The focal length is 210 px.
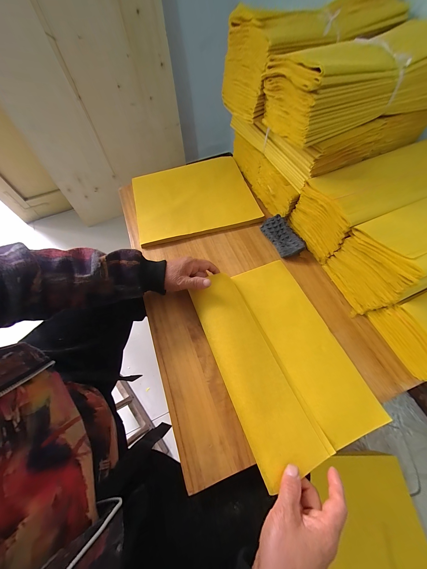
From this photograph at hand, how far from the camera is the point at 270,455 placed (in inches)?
10.94

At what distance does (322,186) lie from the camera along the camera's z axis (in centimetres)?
38.2

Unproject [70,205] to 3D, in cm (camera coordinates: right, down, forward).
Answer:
(-70.7, -39.0, 102.2)

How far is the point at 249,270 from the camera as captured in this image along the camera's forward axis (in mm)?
442

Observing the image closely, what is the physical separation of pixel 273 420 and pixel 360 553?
563 mm

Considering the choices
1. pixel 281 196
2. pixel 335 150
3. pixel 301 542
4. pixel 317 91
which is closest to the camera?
pixel 301 542

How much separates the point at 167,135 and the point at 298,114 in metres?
0.819

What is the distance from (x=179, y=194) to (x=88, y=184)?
64.8 cm

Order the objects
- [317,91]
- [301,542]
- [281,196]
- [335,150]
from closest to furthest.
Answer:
[301,542] < [317,91] < [335,150] < [281,196]

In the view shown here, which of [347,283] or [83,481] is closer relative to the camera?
[83,481]

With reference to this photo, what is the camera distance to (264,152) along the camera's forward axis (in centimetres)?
49.1

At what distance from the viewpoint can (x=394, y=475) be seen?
21.57 inches

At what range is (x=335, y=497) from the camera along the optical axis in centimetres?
24.5

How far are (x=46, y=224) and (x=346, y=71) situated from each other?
1316 millimetres

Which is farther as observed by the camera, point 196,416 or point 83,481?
point 196,416

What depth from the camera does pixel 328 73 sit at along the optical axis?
284mm

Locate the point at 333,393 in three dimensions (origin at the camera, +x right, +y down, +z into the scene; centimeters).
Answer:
(19.0, 17.2, 32.7)

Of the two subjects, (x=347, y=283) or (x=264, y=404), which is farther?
(x=347, y=283)

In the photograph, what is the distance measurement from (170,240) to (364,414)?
469mm

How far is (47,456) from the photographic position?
21.6 cm

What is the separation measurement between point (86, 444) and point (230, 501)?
8.30 inches

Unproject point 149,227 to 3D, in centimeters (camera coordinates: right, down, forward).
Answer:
(-15.1, -13.4, 49.1)

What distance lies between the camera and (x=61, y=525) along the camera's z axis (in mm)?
181
